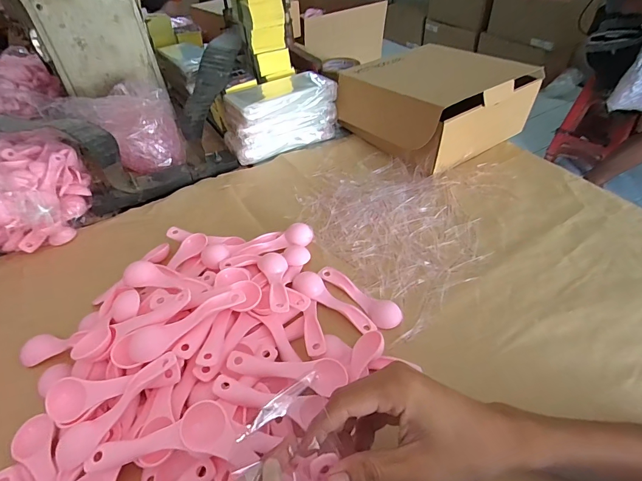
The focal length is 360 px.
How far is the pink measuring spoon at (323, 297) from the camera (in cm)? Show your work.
Edge pixels: (296, 276), (377, 329)
Physical size across the view: about 11.0 cm
Apparent size = sqrt((377 - 296)^2 + (329 - 276)^2) = 97 px
Distance = focal length * physical size / apparent size = 360 * 11.0 / 97 = 40.8 cm
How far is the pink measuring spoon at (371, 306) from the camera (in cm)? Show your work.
Edge pixels: (325, 267), (394, 328)
Physical size across the view: about 10.7 cm
Apparent size = sqrt((394 - 325)^2 + (328 - 267)^2) = 92 px
Distance = focal length * physical size / apparent size = 360 * 10.7 / 92 = 41.9 cm
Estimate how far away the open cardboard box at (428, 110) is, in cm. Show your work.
Edge pixels: (338, 77), (528, 118)
Physical size across the view: about 35.6 cm
Apparent size = sqrt((528 - 338)^2 + (118 - 77)^2) = 194 px
Distance = focal length * physical size / apparent size = 360 * 35.6 / 194 = 66.1 cm
